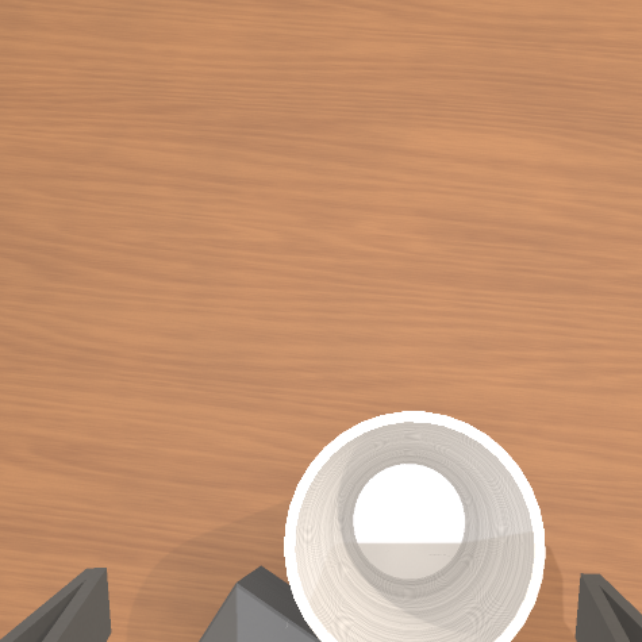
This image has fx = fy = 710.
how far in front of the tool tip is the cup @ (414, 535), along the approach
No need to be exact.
140mm from the fingertips.
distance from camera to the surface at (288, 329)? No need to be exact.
Somewhere near 315mm.
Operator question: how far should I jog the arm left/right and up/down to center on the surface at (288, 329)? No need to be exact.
Needs 32mm to the left and 13mm up to point at the surface at (288, 329).
